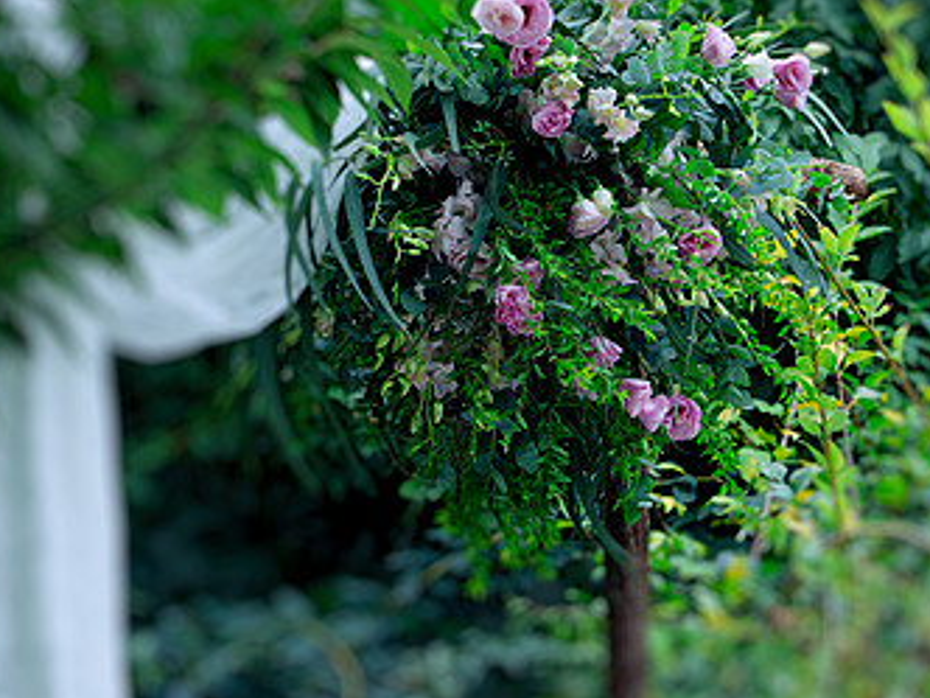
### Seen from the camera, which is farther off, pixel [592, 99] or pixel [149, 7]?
pixel [592, 99]

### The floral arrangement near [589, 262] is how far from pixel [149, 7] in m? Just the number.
0.68

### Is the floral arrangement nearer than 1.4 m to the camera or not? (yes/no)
no

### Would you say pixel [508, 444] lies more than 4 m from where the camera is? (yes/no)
no

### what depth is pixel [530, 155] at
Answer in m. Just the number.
1.87

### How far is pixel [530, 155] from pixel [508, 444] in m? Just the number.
0.34

